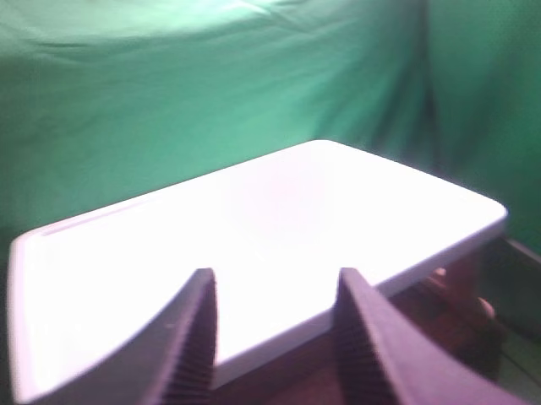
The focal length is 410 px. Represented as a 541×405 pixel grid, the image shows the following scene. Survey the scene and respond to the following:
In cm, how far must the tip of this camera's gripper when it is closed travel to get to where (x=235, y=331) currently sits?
15.5

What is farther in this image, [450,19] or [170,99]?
[450,19]

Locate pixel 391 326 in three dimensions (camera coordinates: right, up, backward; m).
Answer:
(0.025, -0.028, -0.085)

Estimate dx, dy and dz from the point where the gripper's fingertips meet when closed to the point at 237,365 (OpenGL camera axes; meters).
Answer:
(-0.021, -0.071, -0.122)

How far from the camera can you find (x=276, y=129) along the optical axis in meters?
0.562

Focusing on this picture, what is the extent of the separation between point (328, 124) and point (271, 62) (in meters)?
0.126

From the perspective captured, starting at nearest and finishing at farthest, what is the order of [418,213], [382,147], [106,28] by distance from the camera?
1. [418,213]
2. [106,28]
3. [382,147]

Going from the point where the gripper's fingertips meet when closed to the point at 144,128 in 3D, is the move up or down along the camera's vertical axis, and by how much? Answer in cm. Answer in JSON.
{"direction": "up", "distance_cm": 10.1}

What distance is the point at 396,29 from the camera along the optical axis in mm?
614

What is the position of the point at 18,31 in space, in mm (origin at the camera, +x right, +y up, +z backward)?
(-245, 153, -406)

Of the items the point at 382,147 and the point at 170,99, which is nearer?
the point at 170,99

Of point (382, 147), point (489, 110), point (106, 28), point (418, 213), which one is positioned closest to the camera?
point (418, 213)

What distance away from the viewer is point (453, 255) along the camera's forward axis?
320 millimetres

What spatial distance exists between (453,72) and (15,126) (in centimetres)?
54.4

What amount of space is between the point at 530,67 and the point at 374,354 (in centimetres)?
49.9

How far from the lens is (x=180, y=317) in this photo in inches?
3.47

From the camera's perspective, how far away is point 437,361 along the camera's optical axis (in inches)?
2.89

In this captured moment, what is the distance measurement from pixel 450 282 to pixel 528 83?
273 millimetres

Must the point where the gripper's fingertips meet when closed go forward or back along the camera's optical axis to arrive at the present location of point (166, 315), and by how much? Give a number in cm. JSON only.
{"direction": "back", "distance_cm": 3.1}

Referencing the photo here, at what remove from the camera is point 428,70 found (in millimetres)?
639

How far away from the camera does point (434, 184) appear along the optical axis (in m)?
0.402

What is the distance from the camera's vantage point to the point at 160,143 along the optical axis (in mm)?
493

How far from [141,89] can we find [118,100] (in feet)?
0.092

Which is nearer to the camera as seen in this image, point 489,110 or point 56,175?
point 56,175

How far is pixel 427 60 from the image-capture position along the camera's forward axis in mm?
640

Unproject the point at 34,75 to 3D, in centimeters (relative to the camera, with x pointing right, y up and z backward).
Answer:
(-23.5, 11.3, -41.7)

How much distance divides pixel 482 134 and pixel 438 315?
0.308m
